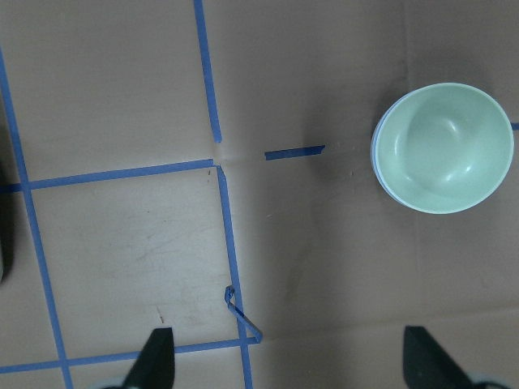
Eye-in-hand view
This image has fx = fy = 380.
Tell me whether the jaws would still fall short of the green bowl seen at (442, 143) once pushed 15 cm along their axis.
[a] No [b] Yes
[b] Yes
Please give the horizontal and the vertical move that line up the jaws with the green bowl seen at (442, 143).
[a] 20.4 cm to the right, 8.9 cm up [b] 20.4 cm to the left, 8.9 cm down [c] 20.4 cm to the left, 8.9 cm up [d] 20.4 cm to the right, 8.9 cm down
[a] 20.4 cm to the right, 8.9 cm up
